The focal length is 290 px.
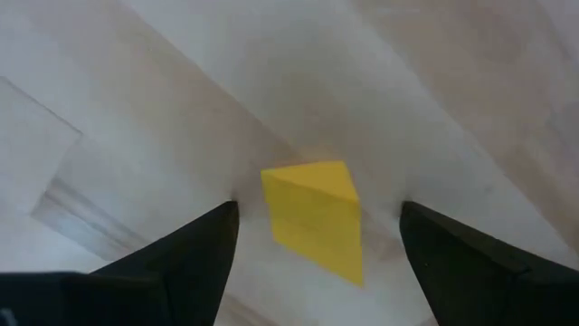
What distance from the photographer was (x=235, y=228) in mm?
101

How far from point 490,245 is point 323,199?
0.049 metres

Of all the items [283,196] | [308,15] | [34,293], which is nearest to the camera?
[34,293]

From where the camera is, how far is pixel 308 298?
0.124m

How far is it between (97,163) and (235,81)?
56 millimetres

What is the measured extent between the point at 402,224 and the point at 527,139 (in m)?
0.050

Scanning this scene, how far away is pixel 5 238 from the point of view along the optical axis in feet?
0.362

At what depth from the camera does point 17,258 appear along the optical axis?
11.4cm

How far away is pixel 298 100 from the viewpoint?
0.092 metres

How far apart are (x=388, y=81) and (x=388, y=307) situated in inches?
3.76

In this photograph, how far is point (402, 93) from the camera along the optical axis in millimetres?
91

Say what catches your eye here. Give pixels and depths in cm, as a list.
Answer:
- yellow block [316, 215]: 10.5 cm

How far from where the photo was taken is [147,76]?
0.088 metres

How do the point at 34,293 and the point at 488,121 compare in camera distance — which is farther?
the point at 488,121

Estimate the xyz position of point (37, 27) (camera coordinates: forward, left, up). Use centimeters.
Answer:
(8.3, 7.3, 3.9)

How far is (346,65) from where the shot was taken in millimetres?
88

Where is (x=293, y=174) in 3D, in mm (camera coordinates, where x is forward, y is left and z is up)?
(100, 0, -3)

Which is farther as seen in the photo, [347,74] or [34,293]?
[347,74]
